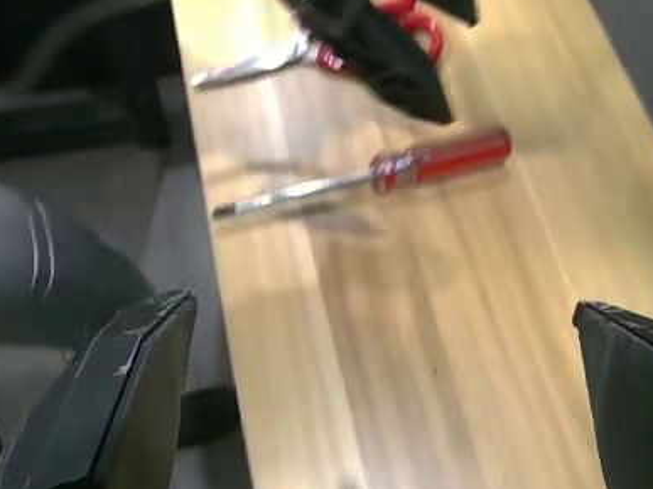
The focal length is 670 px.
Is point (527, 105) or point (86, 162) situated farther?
point (86, 162)

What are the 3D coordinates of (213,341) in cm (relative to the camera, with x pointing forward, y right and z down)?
(97.7, -16.6, 14.4)

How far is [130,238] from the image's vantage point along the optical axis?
104.9 centimetres

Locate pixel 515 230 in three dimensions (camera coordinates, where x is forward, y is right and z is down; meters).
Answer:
(0.393, 0.110, -0.008)

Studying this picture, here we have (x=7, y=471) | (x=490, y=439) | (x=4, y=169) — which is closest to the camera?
(x=7, y=471)

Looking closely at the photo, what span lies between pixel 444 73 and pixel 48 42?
81.1 cm

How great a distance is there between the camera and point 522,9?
1.573 ft

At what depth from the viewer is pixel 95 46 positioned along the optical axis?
3.541 feet

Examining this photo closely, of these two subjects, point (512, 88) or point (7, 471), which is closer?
point (7, 471)

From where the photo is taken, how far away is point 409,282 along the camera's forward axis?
0.37 meters

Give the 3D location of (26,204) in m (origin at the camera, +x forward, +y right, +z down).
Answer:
(0.415, -0.185, -0.024)

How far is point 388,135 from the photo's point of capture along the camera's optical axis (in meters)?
0.42

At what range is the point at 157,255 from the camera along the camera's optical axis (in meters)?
1.04

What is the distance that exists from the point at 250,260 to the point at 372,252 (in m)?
0.07

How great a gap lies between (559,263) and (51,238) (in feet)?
1.01

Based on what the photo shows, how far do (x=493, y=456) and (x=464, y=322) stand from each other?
72 mm

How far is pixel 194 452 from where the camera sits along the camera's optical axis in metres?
0.90

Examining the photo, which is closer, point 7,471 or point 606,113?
point 7,471

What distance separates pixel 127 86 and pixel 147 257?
0.832 ft

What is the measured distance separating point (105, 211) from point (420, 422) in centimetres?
84.6

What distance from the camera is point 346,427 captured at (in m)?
0.33

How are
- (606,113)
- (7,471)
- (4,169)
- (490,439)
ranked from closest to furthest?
1. (7,471)
2. (490,439)
3. (606,113)
4. (4,169)

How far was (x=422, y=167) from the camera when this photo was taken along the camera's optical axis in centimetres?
39.8
